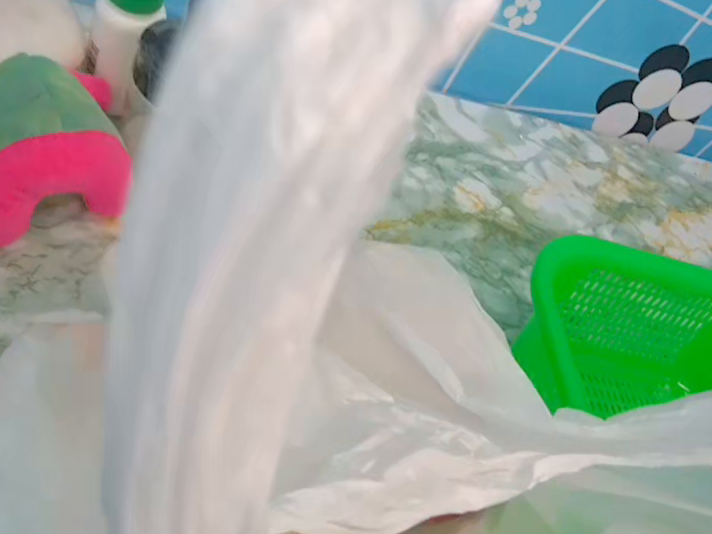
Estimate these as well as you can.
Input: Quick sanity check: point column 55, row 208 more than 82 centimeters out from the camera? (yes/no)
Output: No
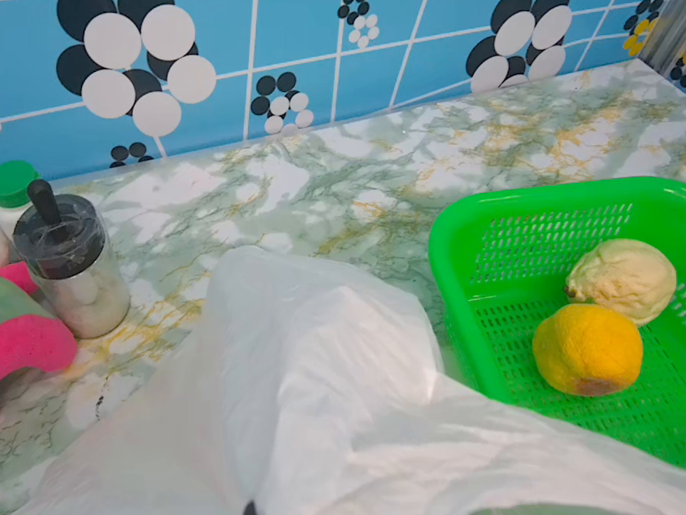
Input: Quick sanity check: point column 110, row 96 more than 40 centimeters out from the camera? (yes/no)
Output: Yes
